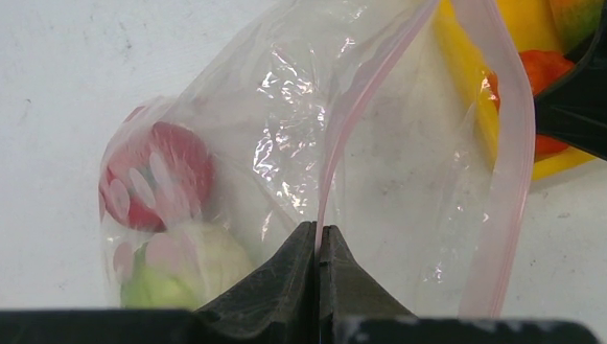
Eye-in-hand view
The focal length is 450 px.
Question: For this image, determine the depth of the surface at (75, 296). Answer in m. Leave out the unit.
Answer: 0.370

Question: For this image, determine the depth of the surface at (7, 117). Answer in m. Leave out the unit.
Answer: 0.402

Question: For this image, determine the depth of the surface at (37, 18). Answer in m. Leave out the unit.
Answer: 0.419

Question: For this image, determine the depth of the surface at (537, 174). Answer in m. Leave out the unit.
Answer: 0.310

Question: For this image, determine the depth of the surface at (112, 137). Answer in m. Leave out the unit.
Answer: 0.394

Question: For this image, determine the depth of the surface at (451, 225). Answer in m. Leave out the unit.
Answer: 0.366

